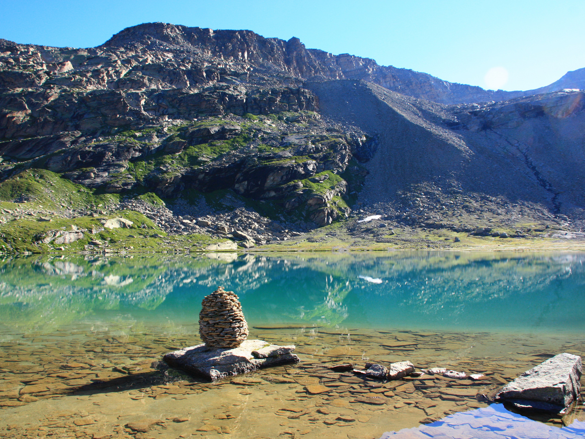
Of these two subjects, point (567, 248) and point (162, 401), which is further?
point (567, 248)

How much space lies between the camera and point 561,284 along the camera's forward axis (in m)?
33.4

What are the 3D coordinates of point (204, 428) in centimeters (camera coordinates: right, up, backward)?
(-186, -445, -738)

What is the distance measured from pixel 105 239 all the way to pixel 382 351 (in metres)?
80.0

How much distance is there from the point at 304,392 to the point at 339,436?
251cm

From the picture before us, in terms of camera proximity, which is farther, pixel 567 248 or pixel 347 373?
pixel 567 248

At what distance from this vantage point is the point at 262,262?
6002 cm

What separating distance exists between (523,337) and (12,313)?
90.9 ft

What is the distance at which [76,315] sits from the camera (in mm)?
20688

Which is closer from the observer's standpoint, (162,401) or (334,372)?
(162,401)

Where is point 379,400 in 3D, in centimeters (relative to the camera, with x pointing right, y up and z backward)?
(220, -462, -894)

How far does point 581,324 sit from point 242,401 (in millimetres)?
18870

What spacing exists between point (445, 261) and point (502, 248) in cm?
2729

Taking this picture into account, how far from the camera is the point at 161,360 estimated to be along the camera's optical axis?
1255 cm

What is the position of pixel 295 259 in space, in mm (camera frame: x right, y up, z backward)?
(522, -7495, -65020)

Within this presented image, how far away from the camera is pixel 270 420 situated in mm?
7769

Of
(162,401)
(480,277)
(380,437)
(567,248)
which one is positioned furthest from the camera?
(567,248)

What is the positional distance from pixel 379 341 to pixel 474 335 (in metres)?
4.73

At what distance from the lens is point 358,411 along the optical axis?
27.3 ft

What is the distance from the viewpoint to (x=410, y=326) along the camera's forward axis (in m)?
18.5

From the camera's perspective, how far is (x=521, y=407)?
827cm

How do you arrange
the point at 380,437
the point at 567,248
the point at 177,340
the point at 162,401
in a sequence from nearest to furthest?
1. the point at 380,437
2. the point at 162,401
3. the point at 177,340
4. the point at 567,248

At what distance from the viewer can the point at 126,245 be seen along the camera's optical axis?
78266mm
